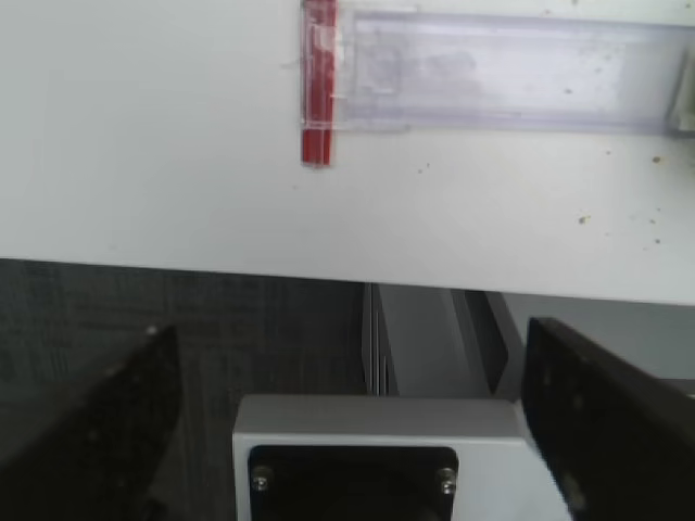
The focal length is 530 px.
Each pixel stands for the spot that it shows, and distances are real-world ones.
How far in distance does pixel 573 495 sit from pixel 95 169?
18.2cm

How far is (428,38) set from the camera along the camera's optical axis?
17.2 cm

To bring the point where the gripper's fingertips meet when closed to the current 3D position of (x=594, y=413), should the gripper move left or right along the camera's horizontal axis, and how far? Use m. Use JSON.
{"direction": "right", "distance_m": 0.040}

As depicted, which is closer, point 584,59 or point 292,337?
point 584,59

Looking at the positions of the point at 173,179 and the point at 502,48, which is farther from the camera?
the point at 173,179

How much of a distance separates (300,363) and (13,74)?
3.429ft

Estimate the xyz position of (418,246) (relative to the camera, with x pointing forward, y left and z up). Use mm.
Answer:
(204, -27, -4)

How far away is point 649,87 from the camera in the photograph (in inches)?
6.90

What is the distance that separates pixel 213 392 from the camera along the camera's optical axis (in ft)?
4.035

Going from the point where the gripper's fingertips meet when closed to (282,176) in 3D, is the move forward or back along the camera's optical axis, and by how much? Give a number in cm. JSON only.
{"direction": "forward", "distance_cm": 7.4}

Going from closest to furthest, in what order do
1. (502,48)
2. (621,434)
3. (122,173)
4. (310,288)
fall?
(621,434) < (502,48) < (122,173) < (310,288)

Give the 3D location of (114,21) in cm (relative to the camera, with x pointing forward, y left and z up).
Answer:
(17.5, 7.6, 7.0)

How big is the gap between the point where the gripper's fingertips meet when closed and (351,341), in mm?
1037

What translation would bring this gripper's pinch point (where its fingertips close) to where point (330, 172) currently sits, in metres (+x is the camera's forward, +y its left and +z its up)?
(0.072, 0.008, 0.051)

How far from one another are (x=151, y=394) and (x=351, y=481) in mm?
120

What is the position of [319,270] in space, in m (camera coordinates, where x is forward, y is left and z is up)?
(0.210, 0.012, -0.014)

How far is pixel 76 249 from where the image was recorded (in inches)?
8.33

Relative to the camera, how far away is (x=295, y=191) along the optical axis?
7.75 inches

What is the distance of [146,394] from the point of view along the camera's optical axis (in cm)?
10.3

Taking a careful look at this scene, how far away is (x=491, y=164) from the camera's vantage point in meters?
0.189

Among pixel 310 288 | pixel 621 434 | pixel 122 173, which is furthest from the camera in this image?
pixel 310 288

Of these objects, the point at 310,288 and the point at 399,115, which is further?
the point at 310,288

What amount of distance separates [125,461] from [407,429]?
0.140 meters

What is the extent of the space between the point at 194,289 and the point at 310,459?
0.937 metres

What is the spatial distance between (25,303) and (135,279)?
0.261 m

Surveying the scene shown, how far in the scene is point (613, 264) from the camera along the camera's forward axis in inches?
7.99

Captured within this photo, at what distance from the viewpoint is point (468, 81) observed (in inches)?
6.98
